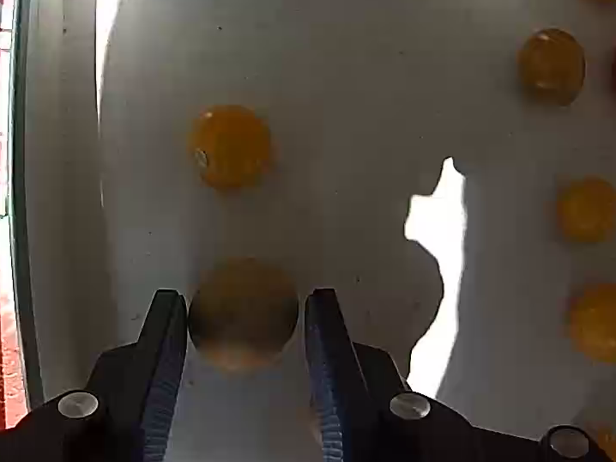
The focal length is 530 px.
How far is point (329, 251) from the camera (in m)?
0.14
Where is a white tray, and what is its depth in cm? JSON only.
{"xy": [367, 10], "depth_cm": 15.5}
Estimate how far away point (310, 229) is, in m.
0.14
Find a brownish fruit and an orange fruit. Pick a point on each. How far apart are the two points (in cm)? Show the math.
Brownish fruit: at (243, 313), depth ≈ 11.8 cm
Orange fruit: at (229, 138), depth ≈ 13.2 cm
Offset in the image plane ≈ 4.1 cm
Depth offset = 13.2 - 11.8 = 1.4 cm
Total distance = sqrt(offset in the image plane^2 + depth offset^2) = sqrt(4.1^2 + 1.4^2) = 4.3 cm
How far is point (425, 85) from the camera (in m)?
0.15
